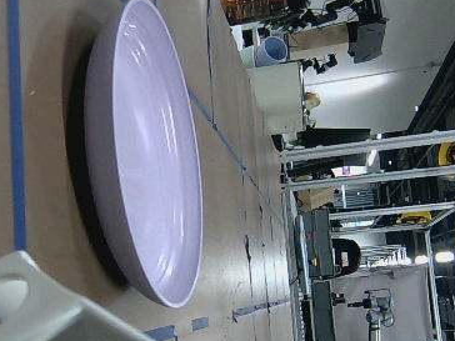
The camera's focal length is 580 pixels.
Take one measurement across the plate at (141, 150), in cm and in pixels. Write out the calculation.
Actual span ≈ 16.6 cm
Edge pixels: (123, 8), (161, 303)
Span in pixels = √((161 − 123)² + (303 − 8)²) = 297 px
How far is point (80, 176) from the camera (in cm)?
30.4
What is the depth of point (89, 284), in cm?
30.2
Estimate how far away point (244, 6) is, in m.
1.380
